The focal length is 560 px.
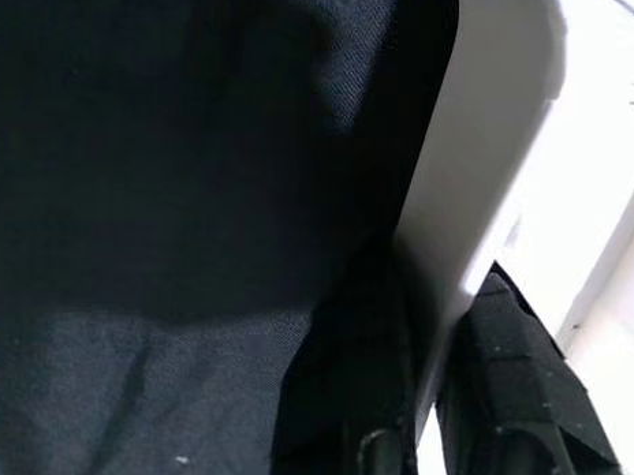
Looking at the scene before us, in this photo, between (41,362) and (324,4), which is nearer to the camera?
(324,4)

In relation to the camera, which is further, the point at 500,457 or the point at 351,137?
the point at 351,137

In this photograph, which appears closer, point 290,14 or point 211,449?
point 290,14

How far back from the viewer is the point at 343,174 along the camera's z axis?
3.85 inches

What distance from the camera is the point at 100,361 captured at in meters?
0.121

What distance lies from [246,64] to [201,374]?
72 millimetres

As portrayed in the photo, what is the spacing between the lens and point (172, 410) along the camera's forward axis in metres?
0.133

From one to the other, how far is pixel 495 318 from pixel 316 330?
0.023 m

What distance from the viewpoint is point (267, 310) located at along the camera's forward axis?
117 mm

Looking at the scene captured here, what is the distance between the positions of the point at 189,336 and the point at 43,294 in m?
0.029

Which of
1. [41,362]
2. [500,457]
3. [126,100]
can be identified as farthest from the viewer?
[41,362]

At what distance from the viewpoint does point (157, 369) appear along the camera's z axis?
0.124 meters

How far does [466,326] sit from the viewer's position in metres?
0.071

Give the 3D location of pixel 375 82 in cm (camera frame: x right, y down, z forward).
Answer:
(1.0, -2.5, 8.9)

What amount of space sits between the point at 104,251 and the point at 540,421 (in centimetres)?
7.8

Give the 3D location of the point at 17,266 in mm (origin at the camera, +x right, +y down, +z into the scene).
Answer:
(-54, 5, 104)

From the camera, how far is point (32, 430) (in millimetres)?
130

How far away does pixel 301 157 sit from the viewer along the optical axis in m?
0.095

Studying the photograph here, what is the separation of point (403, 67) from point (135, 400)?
0.307 ft

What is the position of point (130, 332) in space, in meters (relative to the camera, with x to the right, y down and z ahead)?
(-0.037, 0.019, 0.117)

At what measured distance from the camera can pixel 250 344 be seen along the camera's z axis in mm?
123

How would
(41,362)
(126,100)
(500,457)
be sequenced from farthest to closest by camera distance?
(41,362), (126,100), (500,457)

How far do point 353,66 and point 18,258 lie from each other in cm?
6.8
